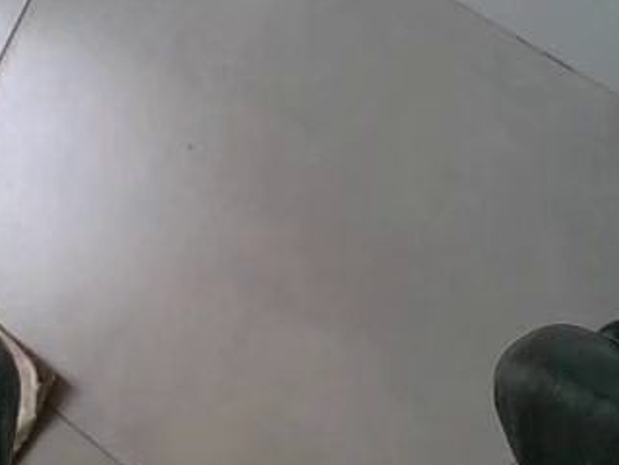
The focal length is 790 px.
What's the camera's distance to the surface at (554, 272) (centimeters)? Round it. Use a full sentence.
The distance between the lens and the surface at (554, 272) is 64 centimeters.
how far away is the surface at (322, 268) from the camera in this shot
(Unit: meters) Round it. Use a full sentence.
The camera sees the surface at (322, 268) at a depth of 0.68 meters.
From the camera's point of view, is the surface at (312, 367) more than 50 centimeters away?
yes
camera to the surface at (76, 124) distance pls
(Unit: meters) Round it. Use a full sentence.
The z-distance from the camera to the surface at (76, 124) is 0.72 meters.
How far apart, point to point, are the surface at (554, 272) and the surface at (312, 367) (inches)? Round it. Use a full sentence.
Between the surface at (554, 272) and the surface at (312, 367), the distance is 8 inches.
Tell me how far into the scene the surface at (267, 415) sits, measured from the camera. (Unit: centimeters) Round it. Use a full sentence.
The distance between the lens and the surface at (267, 415) is 69 centimeters.
